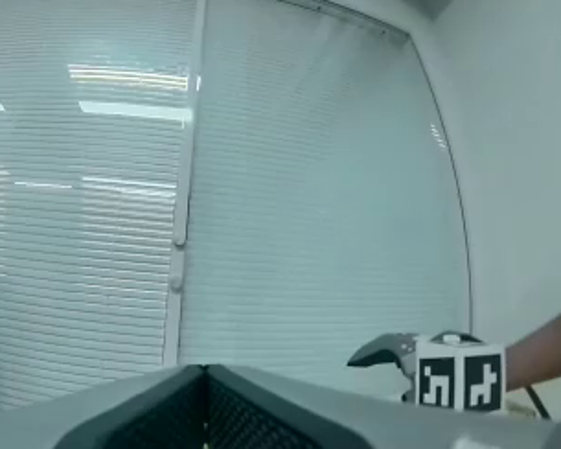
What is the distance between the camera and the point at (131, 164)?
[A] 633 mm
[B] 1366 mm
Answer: A
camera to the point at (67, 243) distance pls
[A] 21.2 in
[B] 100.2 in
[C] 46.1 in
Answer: A
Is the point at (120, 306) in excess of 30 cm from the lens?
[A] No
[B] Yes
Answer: B
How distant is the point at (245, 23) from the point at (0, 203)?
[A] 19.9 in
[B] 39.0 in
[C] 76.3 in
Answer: B
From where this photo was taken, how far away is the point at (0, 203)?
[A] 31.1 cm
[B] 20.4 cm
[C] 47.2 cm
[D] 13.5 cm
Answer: C
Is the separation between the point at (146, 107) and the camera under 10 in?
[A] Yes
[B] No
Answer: B
